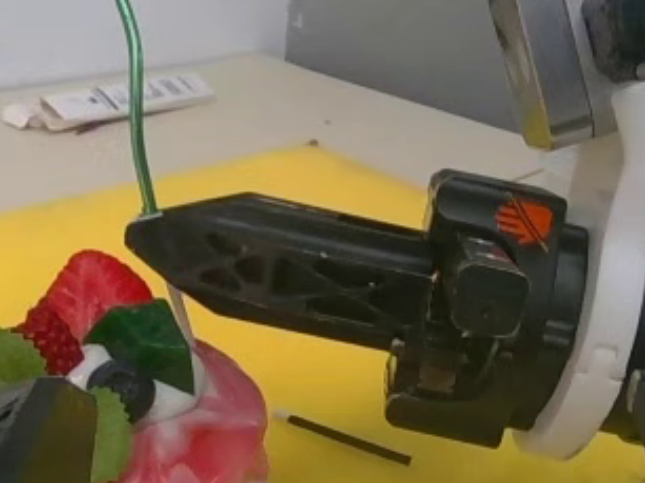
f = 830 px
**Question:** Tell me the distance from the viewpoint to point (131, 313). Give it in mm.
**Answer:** 189

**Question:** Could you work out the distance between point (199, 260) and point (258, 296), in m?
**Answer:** 0.017

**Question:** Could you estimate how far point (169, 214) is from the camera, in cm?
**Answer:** 19.9

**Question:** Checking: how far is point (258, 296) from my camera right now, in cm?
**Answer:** 19.8

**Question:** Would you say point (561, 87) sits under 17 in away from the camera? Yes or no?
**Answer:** Yes.

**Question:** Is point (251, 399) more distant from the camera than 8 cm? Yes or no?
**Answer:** Yes.

